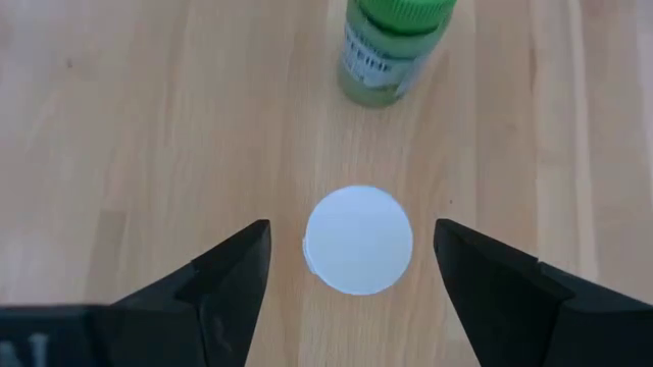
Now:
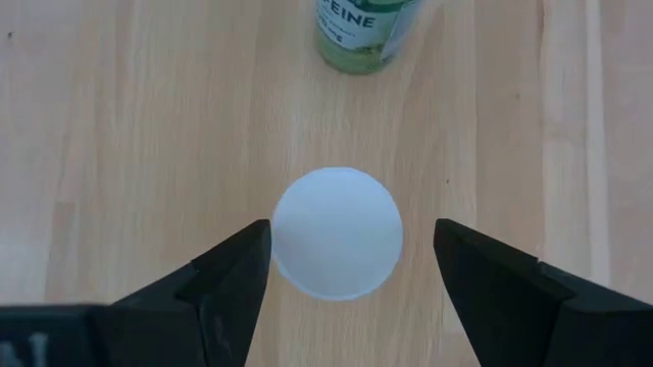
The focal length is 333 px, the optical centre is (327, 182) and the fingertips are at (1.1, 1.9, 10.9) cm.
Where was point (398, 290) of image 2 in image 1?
[407, 294]
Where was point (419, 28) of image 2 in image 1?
[428, 72]
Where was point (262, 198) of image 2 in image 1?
[290, 211]
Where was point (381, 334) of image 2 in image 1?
[391, 335]
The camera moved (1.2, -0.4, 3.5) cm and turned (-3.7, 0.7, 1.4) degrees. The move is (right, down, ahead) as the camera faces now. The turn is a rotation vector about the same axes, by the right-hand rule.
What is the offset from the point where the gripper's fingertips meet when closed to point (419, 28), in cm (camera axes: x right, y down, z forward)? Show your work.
In image 1: (428, 72)
Lens distortion: small, but there's too little parallax to triangulate reliably
Depth by eye ≈ 24.2 cm
Right of the camera ≈ 6.8 cm
Down from the camera ≈ -11.4 cm
Offset = (right, down, depth) - fingertips = (6.8, -11.4, 24.2) - (1.1, 1.9, 10.9) = (5.7, -13.3, 13.3) cm
Between the fingers? no
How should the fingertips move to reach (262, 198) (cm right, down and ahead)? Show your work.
In image 1: (290, 211)
Lens distortion: small
Without the rotation = (290, 211) rotated by (3.7, -0.7, -1.4) degrees = (286, 190)
Parallax in x = 286 - 262 = 24 px
Pixels from centre = 286 - 327 = -41 px
Depth = (focal length × move right - pixels from centre × move ahead) / parallax = (333 × 1.2 - (-41) × 3.5) / 24 = (399.6 - (-143.5)) / 24 = 543.1 / 24 = 22.6 cm
Right of the camera = (x - centre x) × depth / focal length = (262 - 327) × 22.6 / 333 = -4.4 cm
Down from the camera = (y - centre y) × depth / focal length = (198 - 182) × 22.6 / 333 = 1.1 cm
Offset = (right, down, depth) - fingertips = (-4.4, 1.1, 22.6) - (1.1, 1.9, 10.9) = (-5.5, -0.8, 11.7) cm
Between the fingers? no
